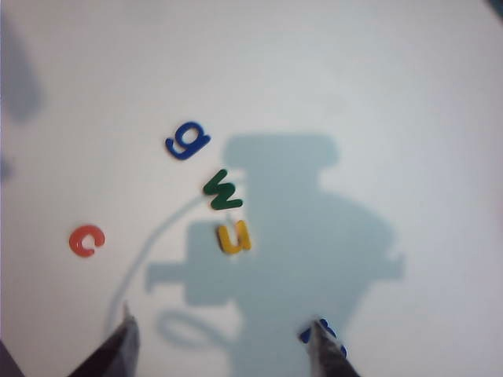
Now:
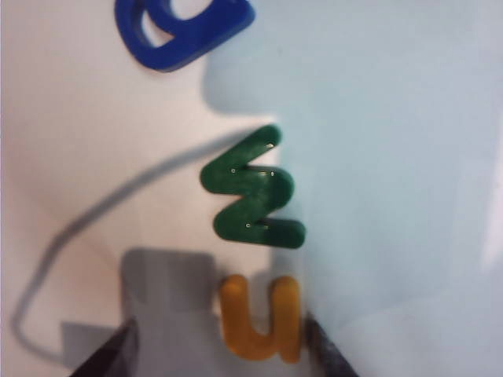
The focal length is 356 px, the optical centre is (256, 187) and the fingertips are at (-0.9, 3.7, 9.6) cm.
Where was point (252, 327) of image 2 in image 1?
[231, 243]
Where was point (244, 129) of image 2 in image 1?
[213, 173]
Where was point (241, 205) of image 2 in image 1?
[218, 197]
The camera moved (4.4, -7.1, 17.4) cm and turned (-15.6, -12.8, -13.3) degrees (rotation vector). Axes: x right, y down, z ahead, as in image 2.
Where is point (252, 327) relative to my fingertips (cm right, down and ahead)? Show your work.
Same point in image 1: (231, 243)
Lens distortion: small
With the camera's turn undone = (231, 243) rotated by (15.6, 12.8, 13.3) degrees = (310, 148)
Disparity in y = 148 - 327 = -179 px
Pixels from centre = 148 - 187 = -39 px
Depth = (focal length · move down - pixels from centre · move ahead) / disparity = (356 · (-7.1) - (-39) · 17.4) / (-179) = (-2527.6 - (-678.6)) / (-179) = -1849 / (-179) = 10.3 cm
Right of the camera = (x - centre x) · depth / focal length = (252 - 256) · 10.3 / 356 = -0.1 cm
Down from the camera = (y - centre y) · depth / focal length = (327 - 187) · 10.3 / 356 = 4.1 cm
From the fingertips = (right, down, depth) - fingertips = (-0.1, 4.1, 10.3) - (-0.9, 3.7, 9.6) = (0.8, 0.4, 0.7) cm
If I closed now, would that point be between the fingertips? yes
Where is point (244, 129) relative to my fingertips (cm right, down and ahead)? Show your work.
Same point in image 1: (213, 173)
Lens distortion: small
With the camera's turn undone = (213, 173) rotated by (15.6, 12.8, 13.3) degrees = (309, 72)
Disparity in x = 309 - 244 = 65 px
Pixels from centre = 309 - 256 = 53 px
Depth = (focal length · move right - pixels from centre · move ahead) / disparity = (356 · 4.4 - 53 · 17.4) / 65 = (1566.4 - 922.2) / 65 = 644.2 / 65 = 9.9 cm
Right of the camera = (x - centre x) · depth / focal length = (244 - 256) · 9.9 / 356 = -0.3 cm
Down from the camera = (y - centre y) · depth / focal length = (129 - 187) · 9.9 / 356 = -1.6 cm
From the fingertips = (right, down, depth) - fingertips = (-0.3, -1.6, 9.9) - (-0.9, 3.7, 9.6) = (0.6, -5.3, 0.3) cm
If I closed now, would that point be between the fingertips? no
